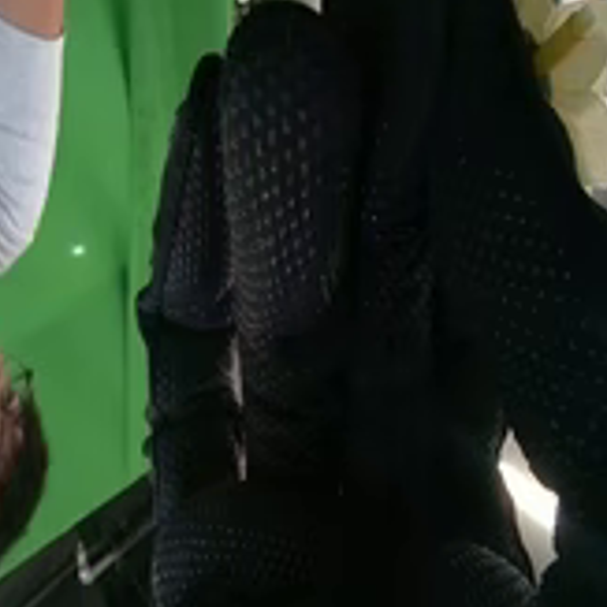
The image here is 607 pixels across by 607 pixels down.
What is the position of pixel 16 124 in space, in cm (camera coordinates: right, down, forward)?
(-38.5, -13.6, 57.4)

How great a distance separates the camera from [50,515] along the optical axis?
129.0cm

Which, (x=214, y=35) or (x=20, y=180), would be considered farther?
(x=214, y=35)

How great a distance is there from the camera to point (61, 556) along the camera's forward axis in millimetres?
2353

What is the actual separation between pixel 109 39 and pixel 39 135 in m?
0.60

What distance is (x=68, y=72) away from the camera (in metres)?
1.06

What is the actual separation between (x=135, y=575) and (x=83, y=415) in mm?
1236

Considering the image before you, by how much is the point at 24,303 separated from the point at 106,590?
1468 millimetres

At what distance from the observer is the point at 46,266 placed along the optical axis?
1130mm

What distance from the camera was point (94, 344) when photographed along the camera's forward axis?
127.7 cm

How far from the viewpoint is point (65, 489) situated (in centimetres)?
130.7

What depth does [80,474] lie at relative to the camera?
1.33 m

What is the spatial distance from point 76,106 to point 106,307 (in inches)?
13.62

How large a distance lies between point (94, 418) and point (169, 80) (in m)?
0.63

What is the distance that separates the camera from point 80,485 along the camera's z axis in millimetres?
1339

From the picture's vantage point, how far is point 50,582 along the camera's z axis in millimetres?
2267

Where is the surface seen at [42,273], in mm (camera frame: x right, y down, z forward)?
(-685, -45, 1130)

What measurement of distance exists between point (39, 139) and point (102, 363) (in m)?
0.79

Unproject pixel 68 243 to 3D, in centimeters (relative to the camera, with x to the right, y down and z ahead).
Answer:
(-63.5, -9.2, 116.0)
